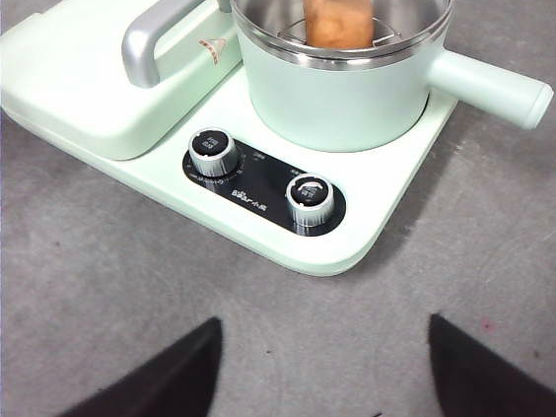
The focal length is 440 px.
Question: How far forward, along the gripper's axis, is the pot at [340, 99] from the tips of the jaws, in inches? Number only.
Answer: 8.2

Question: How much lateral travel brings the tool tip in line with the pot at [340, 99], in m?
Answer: 0.011 to the right

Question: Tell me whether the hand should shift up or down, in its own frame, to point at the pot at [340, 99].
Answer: up

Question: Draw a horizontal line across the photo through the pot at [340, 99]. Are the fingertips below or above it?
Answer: below

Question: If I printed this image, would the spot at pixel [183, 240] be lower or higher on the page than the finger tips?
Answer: higher

